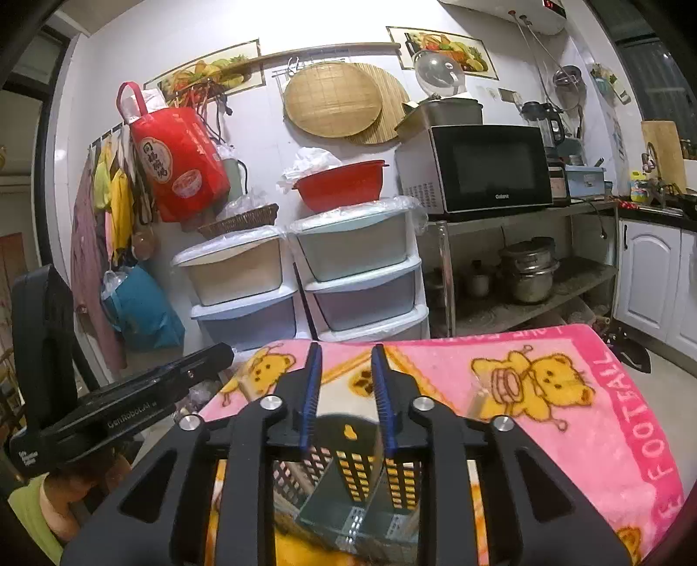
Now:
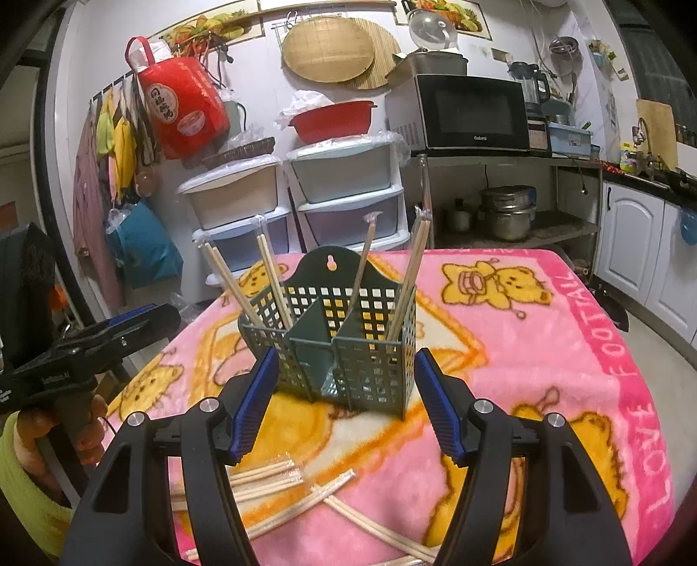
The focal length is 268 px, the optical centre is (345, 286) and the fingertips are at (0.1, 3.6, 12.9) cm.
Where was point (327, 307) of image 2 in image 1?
[345, 467]
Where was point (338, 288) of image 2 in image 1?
[357, 455]
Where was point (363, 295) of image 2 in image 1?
[389, 466]
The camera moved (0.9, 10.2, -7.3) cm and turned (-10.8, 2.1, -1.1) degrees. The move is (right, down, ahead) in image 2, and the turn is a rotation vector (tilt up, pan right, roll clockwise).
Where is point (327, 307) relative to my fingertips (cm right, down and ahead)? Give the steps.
In image 1: (345, 467)
Lens distortion: too large to triangulate
Depth ≈ 30.6 cm
Right of the camera = (x − centre x) × depth ÷ focal length = (327 − 345) × 30.6 ÷ 268 = -2.1 cm
Down from the camera = (y − centre y) × depth ÷ focal length = (307 − 286) × 30.6 ÷ 268 = 2.4 cm
Offset = (right, down, depth) − fingertips = (-2.1, 2.4, 30.6) − (0.1, 3.6, 12.9) = (-2.2, -1.2, 17.7) cm
Would closing now pinch that exact spot? no
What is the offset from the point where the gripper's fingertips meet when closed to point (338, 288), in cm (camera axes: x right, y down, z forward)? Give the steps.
In image 1: (357, 455)
Lens distortion: too large to triangulate
Depth ≈ 29.0 cm
Right of the camera = (x − centre x) × depth ÷ focal length = (338 − 345) × 29.0 ÷ 268 = -0.8 cm
Down from the camera = (y − centre y) × depth ÷ focal length = (288 − 286) × 29.0 ÷ 268 = 0.2 cm
Offset = (right, down, depth) − fingertips = (-0.8, 0.2, 29.0) − (0.1, 3.6, 12.9) = (-0.9, -3.4, 16.1) cm
Would closing now pinch that exact spot? no
